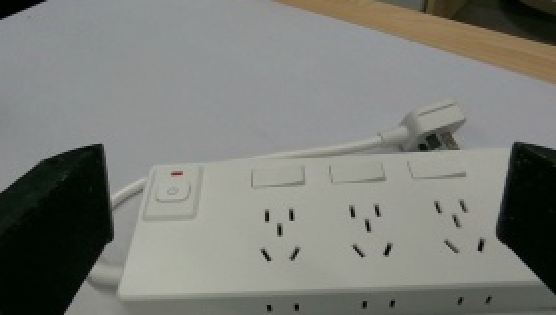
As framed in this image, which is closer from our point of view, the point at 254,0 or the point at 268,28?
the point at 268,28

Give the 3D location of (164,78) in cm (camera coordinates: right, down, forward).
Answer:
(-9.8, -6.8, 36.8)

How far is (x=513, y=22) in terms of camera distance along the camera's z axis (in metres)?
1.626

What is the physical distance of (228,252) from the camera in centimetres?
21.2

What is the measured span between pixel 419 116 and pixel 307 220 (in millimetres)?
98

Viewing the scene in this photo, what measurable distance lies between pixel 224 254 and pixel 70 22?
0.371 metres

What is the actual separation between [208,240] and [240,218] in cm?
2.0

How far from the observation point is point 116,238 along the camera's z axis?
250mm

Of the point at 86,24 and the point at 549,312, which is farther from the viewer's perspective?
the point at 86,24

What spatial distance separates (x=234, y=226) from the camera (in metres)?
0.222

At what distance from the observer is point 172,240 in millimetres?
217

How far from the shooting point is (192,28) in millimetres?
429

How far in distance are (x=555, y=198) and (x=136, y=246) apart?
18.5 centimetres

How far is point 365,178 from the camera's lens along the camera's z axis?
9.37 inches

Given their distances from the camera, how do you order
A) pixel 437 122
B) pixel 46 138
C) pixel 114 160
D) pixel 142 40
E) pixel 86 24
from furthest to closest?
pixel 86 24
pixel 142 40
pixel 46 138
pixel 114 160
pixel 437 122

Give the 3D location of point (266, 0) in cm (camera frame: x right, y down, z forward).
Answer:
(-1.3, -17.1, 46.3)

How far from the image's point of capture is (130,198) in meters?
0.272

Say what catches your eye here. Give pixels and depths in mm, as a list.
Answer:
- white rigid-plastic three-socket power strip (323, 230): 217 mm
